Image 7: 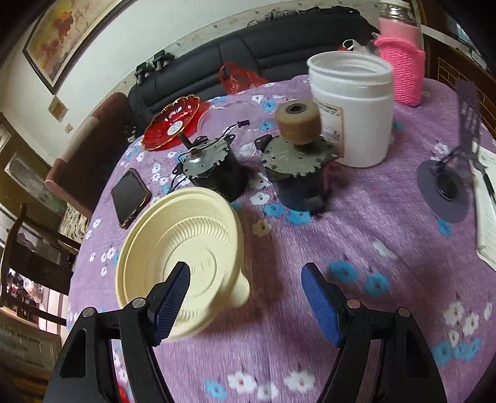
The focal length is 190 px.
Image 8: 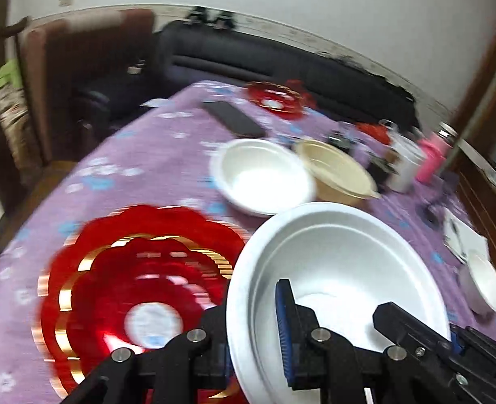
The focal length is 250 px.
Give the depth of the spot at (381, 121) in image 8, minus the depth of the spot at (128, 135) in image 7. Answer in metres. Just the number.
0.192

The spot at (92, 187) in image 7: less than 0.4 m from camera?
no

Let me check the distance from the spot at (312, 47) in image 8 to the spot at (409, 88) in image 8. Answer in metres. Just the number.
0.765

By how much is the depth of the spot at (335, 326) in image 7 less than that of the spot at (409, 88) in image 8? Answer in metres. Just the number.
1.335

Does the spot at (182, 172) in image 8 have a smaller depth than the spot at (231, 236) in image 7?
no

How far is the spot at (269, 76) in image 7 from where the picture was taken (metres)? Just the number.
0.898

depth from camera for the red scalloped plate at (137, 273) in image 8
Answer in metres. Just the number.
0.209

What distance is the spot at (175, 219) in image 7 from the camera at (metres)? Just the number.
0.202

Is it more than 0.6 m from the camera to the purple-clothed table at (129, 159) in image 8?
no

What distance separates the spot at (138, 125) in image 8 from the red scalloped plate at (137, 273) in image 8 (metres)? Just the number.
0.289

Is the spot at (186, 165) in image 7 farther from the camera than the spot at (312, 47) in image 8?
no

